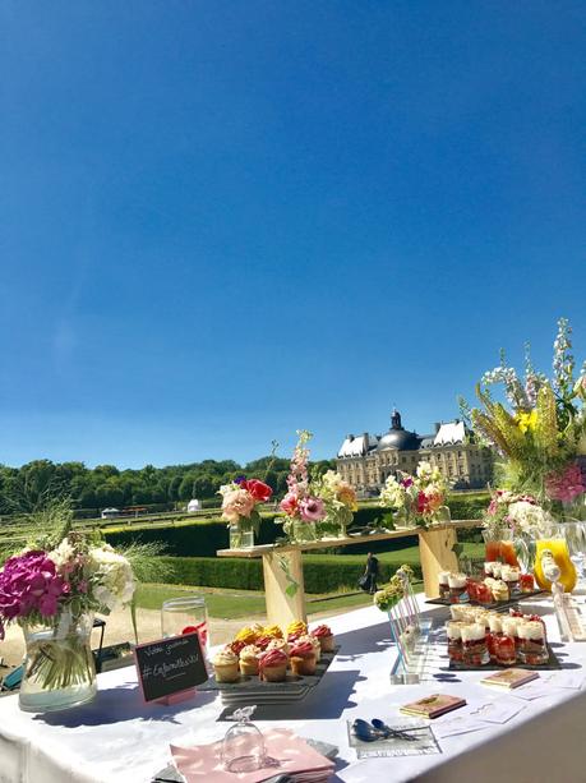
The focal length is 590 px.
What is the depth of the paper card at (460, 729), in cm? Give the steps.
Opposite edges: (433, 731), (484, 722)
Physical size ≈ 14.7 cm
Apparent size = sqrt((484 - 433)^2 + (731 - 722)^2) = 52 px
Distance = focal length * physical size / apparent size = 590 * 14.7 / 52 = 166.8 cm
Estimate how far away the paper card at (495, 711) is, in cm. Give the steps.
Opposite edges: (471, 712), (521, 711)
Physical size ≈ 15.0 cm
Apparent size = sqrt((521 - 471)^2 + (712 - 711)^2) = 50 px
Distance = focal length * physical size / apparent size = 590 * 15.0 / 50 = 177.0 cm
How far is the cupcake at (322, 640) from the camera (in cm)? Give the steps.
Opposite edges: (317, 626), (332, 651)
Physical size ≈ 12.3 cm
Apparent size = sqrt((332 - 317)^2 + (651 - 626)^2) = 29 px
Distance = focal length * physical size / apparent size = 590 * 12.3 / 29 = 250.2 cm
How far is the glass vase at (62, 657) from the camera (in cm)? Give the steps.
Opposite edges: (65, 612), (65, 710)
Physical size ≈ 35.5 cm
Apparent size = 710 - 612 = 98 px
Distance = focal length * physical size / apparent size = 590 * 35.5 / 98 = 213.7 cm
